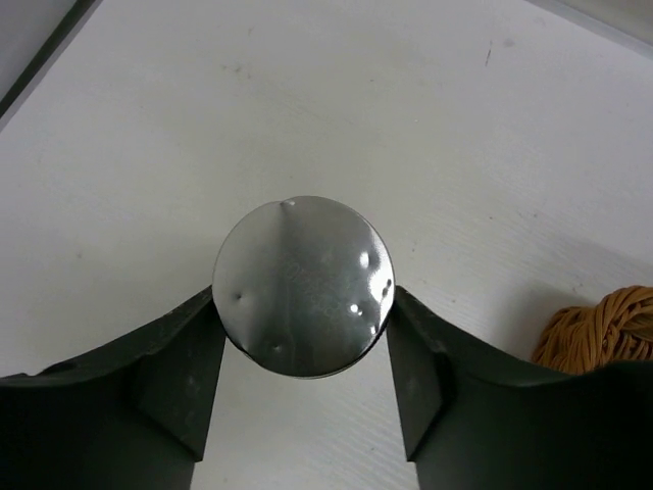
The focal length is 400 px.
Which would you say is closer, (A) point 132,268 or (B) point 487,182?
(A) point 132,268

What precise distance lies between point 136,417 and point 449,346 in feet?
0.216

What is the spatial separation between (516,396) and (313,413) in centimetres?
22.6

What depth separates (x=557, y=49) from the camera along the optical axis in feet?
1.047

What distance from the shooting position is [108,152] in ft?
0.940

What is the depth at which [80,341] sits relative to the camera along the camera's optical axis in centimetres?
25.9

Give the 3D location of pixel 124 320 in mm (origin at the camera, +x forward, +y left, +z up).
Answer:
(263, 129, -46)

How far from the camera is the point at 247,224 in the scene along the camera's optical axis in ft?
0.432

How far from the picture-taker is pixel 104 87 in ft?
0.975

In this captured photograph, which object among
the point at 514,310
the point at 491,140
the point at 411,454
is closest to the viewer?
the point at 411,454

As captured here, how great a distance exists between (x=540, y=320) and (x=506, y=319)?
0.024 meters

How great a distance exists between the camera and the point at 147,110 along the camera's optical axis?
0.294m

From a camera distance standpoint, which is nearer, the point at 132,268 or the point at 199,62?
the point at 132,268

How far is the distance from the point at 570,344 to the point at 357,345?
17.8 cm

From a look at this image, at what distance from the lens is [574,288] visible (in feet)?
0.919

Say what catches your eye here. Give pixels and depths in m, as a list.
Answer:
- silver-lidded jar [303,287]: 0.126 m

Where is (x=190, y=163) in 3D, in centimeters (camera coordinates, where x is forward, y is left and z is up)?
(28.7, 9.3, 6.3)

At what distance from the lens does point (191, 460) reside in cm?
10.7
